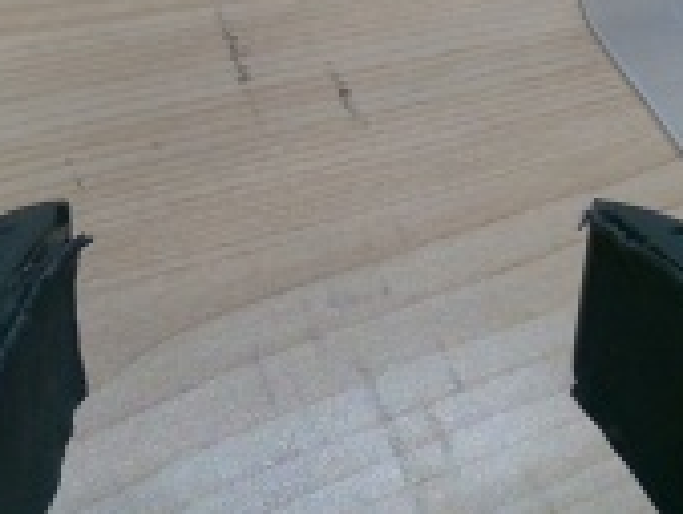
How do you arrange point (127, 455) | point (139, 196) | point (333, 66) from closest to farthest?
point (127, 455), point (139, 196), point (333, 66)

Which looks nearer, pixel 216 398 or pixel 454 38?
pixel 216 398

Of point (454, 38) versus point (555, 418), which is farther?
point (454, 38)

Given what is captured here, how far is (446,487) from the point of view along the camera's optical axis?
0.538 ft

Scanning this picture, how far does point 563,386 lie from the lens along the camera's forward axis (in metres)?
0.18

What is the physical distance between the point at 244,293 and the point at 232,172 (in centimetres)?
2.9

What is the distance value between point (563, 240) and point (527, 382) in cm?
3.4

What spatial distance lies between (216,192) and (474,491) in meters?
0.08

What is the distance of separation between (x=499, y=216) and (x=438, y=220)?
14mm

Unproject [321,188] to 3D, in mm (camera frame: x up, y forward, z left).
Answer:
(15, 190, 5)

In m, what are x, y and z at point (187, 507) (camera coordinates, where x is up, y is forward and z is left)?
(-0.044, 0.155, 0.027)

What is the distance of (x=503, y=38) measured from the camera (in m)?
0.22

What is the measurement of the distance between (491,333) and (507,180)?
0.123 ft

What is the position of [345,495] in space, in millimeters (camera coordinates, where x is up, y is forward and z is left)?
(-43, 161, 0)

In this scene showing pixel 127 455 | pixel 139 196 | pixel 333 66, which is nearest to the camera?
pixel 127 455

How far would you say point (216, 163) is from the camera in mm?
189

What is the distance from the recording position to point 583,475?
0.555ft

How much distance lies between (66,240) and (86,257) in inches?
3.24

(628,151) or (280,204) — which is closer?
(280,204)

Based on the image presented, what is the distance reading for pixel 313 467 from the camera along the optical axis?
16.2 cm

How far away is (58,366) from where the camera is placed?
0.297 feet

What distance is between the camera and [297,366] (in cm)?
17.0

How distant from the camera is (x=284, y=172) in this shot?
19.0 centimetres
